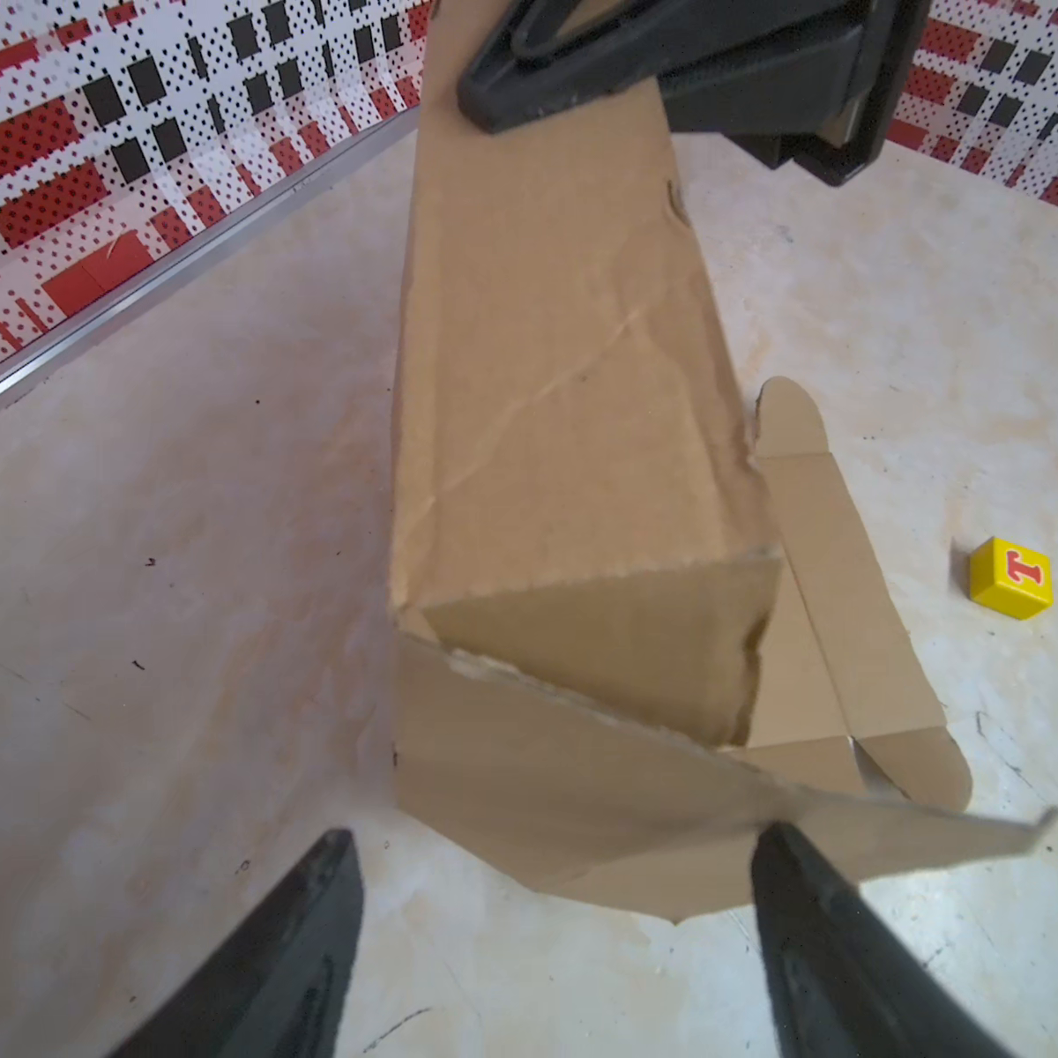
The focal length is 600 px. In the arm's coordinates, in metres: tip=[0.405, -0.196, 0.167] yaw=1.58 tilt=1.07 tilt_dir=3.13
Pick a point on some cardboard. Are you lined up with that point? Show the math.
Cardboard: at (585, 556)
Going straight down, the gripper lands at: (537, 921)
Error right in the picture: about 0.001 m
Error up in the picture: about 0.025 m
Picture right, in the arm's axes = (cos(yaw), sin(yaw)) = (cos(1.58), sin(1.58)) = (-0.009, 1.000)
Picture up, in the arm's axes = (-sin(yaw), cos(yaw)) = (-1.000, -0.009)
Move = error right * picture right + error up * picture up = 0.001 * (-0.009, 1.000) + 0.025 * (-1.000, -0.009) = (-0.025, 0.001) m
Goal = tip + move = (0.405, -0.196) + (-0.025, 0.001) = (0.380, -0.195) m
Length of the move = sqrt((-0.025)^2 + 0.001^2) = 0.025 m
Lined up (within 0.02 m)? 0.025 >= 0.02, so no
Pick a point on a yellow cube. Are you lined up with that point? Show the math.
Yellow cube: at (1009, 570)
Going straight down, the gripper lands at: (537, 921)
Error right in the picture: about 0.237 m
Error up in the picture: about 0.141 m
Picture right, in the arm's axes = (cos(yaw), sin(yaw)) = (cos(1.58), sin(1.58)) = (-0.009, 1.000)
Picture up, in the arm's axes = (-sin(yaw), cos(yaw)) = (-1.000, -0.009)
Move = error right * picture right + error up * picture up = 0.237 * (-0.009, 1.000) + 0.141 * (-1.000, -0.009) = (-0.143, 0.236) m
Goal = tip + move = (0.405, -0.196) + (-0.143, 0.236) = (0.262, 0.040) m
Length of the move = sqrt((-0.143)^2 + 0.236^2) = 0.276 m
Lined up (within 0.02 m)? 0.276 >= 0.02, so no
